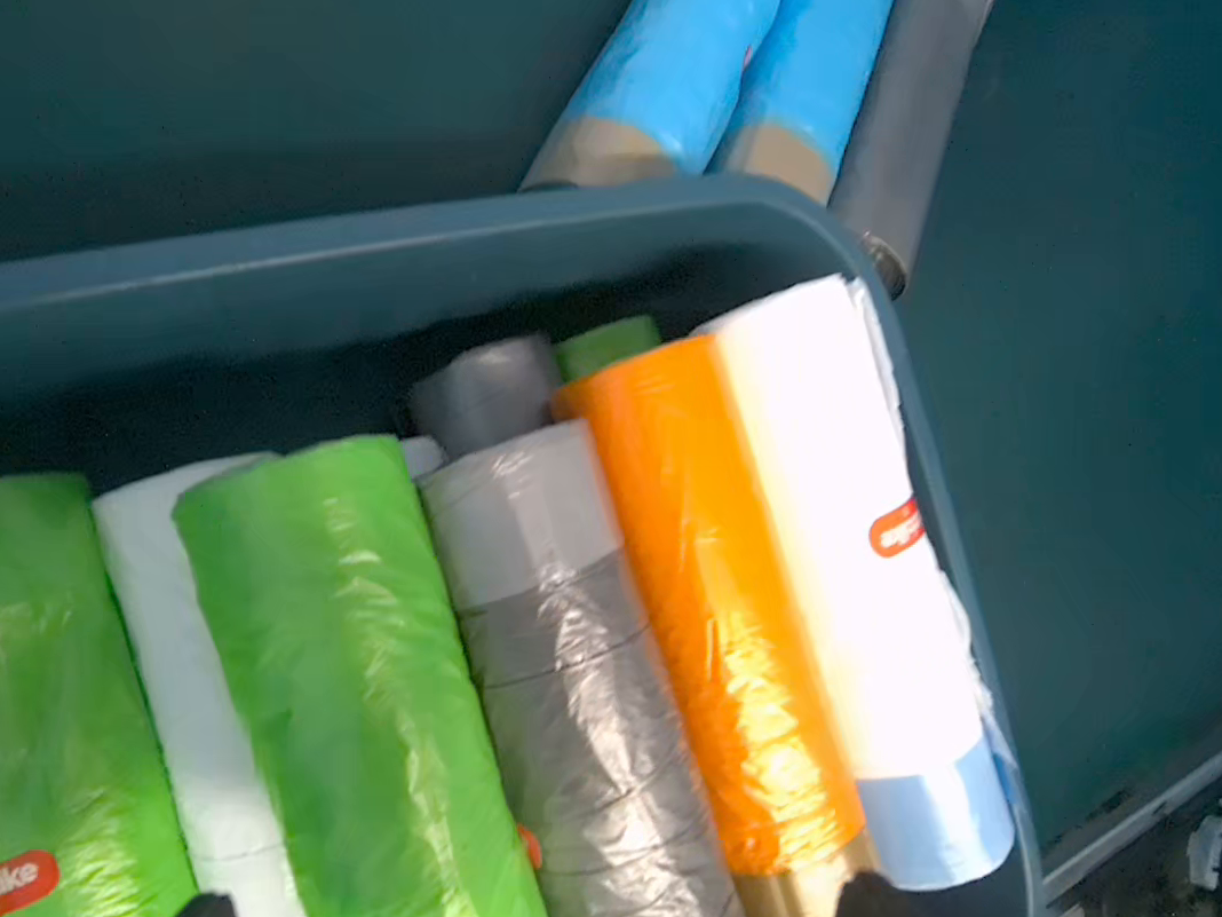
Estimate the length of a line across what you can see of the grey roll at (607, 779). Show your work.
Physical span ≈ 4.0 cm
Endpoints: (513, 810), (690, 752)
Span in the image = √((690 − 513)² + (810 − 752)²) = 186 px
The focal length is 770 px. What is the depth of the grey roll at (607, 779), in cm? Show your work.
Distance from the camera = focal length × physical span ÷ span in the image = 770 × 4.0 ÷ 186 = 16.6 cm
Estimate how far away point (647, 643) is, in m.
0.167
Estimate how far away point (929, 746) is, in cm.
19.1
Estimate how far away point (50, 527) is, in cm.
15.4
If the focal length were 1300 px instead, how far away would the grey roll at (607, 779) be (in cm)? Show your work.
Distance from the camera = focal length × physical span ÷ span in the image = 1300 × 4.0 ÷ 186 = 28.0 cm
